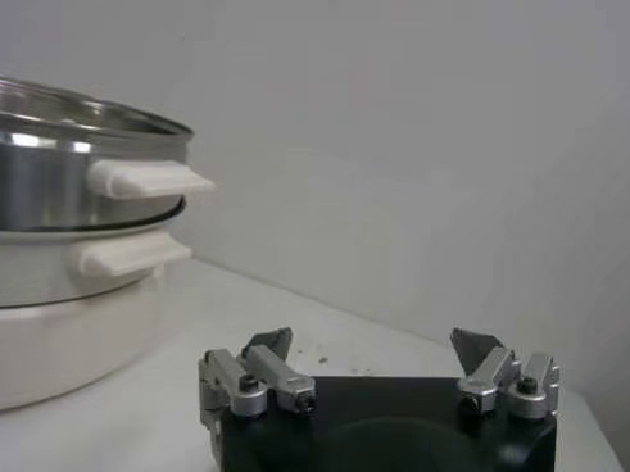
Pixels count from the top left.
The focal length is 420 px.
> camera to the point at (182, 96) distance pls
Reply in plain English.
The point at (182, 96) is at a depth of 67 centimetres.
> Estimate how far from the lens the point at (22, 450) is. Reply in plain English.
The camera is separated from the point at (22, 450) by 31 centimetres.
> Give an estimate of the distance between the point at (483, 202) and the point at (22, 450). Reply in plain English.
From the point at (483, 202) to the point at (22, 450) it is 53 centimetres.
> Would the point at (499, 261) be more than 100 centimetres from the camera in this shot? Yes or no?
No
